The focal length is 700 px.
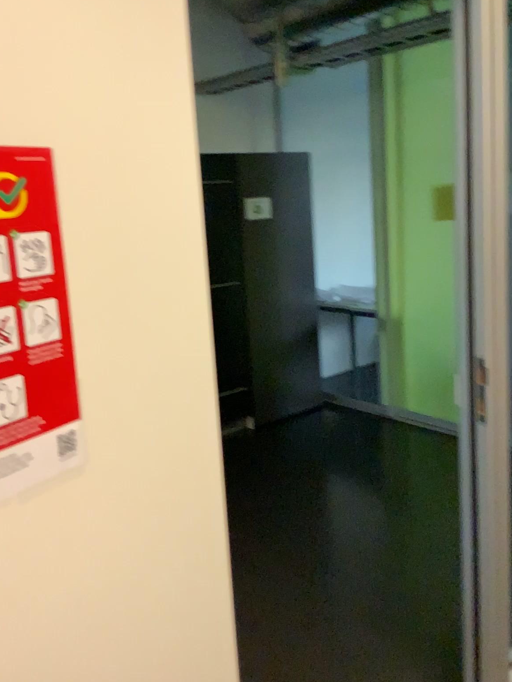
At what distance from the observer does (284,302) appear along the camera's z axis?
190 inches

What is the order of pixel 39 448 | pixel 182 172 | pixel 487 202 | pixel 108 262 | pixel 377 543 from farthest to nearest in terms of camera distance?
pixel 377 543
pixel 487 202
pixel 182 172
pixel 108 262
pixel 39 448

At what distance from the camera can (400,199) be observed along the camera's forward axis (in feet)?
15.1

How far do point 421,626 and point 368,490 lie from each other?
122 centimetres

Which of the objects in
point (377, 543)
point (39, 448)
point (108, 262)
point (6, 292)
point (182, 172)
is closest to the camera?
point (6, 292)

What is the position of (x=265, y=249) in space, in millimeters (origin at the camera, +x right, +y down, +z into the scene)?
(61, -616, 4664)

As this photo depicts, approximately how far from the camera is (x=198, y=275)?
3.73 ft

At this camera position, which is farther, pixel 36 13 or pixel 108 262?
pixel 108 262

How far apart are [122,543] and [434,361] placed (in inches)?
153

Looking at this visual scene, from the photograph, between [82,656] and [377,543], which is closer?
[82,656]

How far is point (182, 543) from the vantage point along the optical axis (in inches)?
45.3

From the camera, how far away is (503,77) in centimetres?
175

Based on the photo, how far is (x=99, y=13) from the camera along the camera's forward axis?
92cm

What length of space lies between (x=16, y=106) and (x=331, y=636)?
228cm

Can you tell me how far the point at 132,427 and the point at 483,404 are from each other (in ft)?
3.79

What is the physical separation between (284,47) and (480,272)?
2.76 meters

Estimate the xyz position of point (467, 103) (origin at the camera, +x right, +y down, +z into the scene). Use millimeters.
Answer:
(525, -591, 1703)

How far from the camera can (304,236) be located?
4899 mm

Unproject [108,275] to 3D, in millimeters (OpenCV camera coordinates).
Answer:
(-205, -92, 982)

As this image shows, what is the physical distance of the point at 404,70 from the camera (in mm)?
4401

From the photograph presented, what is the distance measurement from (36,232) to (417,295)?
4.04 metres

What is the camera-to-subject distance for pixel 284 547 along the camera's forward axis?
3284 mm

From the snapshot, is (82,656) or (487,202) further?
(487,202)
